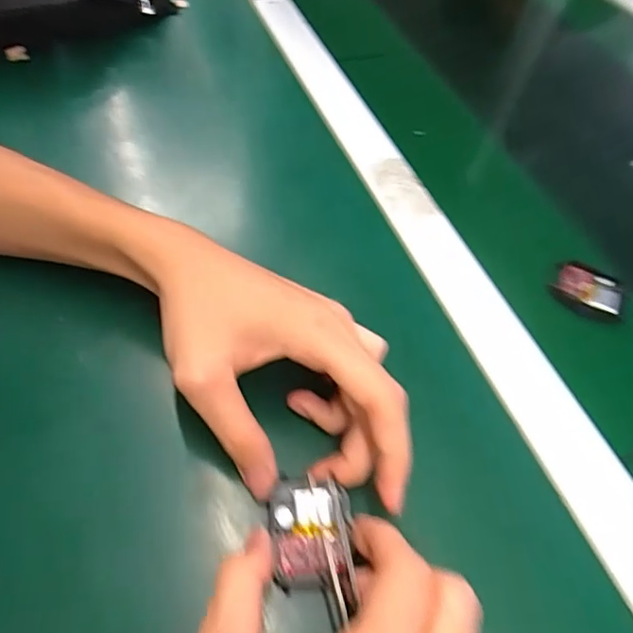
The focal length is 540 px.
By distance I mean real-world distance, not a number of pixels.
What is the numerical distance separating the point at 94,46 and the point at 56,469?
15.23 inches

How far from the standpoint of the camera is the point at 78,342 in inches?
12.00

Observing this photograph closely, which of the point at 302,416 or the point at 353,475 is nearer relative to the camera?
the point at 353,475

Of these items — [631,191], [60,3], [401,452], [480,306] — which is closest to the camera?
[401,452]

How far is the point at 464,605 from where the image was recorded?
215 millimetres

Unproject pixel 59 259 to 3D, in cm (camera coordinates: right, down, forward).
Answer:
(-15.5, -3.5, 31.4)

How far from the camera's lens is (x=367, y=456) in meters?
0.265

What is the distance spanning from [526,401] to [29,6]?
0.484m

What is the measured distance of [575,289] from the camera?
14.61 inches

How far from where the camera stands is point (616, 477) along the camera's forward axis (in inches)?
11.91

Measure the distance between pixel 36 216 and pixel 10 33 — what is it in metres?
0.265

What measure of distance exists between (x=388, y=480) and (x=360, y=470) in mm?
21

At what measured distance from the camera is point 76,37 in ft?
1.489

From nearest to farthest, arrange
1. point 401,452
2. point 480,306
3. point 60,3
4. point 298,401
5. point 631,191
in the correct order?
point 401,452 < point 298,401 < point 480,306 < point 60,3 < point 631,191

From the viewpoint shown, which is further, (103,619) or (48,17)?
(48,17)

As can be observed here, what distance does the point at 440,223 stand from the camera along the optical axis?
0.397 metres

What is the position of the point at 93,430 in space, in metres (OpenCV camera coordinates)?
(-0.117, 0.058, 0.281)

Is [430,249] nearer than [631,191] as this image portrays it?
Yes

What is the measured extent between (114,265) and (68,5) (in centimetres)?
29.0

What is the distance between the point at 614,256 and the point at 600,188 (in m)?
0.150

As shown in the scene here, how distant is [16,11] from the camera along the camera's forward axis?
416mm

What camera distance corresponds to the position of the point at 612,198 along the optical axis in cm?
112.3

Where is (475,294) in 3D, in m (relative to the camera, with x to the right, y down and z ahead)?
(0.105, -0.017, 0.365)
